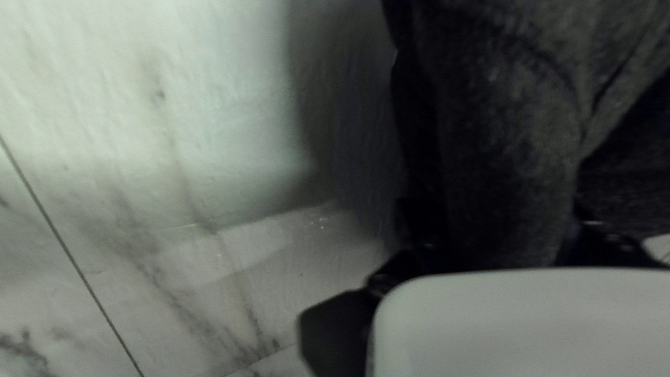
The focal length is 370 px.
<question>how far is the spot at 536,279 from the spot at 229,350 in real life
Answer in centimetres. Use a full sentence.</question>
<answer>The straight-line distance between the spot at 229,350 and the spot at 536,279 is 13 cm.</answer>
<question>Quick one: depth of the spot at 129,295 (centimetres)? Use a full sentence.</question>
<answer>From the viewpoint of this photo, the spot at 129,295 is 13 cm away.</answer>
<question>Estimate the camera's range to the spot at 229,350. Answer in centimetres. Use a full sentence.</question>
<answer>The distance from the camera to the spot at 229,350 is 16 cm.</answer>
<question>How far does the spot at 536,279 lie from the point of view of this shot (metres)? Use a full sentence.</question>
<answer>Looking through the camera, the spot at 536,279 is about 0.08 m away.</answer>
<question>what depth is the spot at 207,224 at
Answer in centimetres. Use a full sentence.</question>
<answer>Relative to the camera, the spot at 207,224 sits at a depth of 13 cm.</answer>
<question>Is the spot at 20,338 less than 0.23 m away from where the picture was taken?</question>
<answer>Yes</answer>
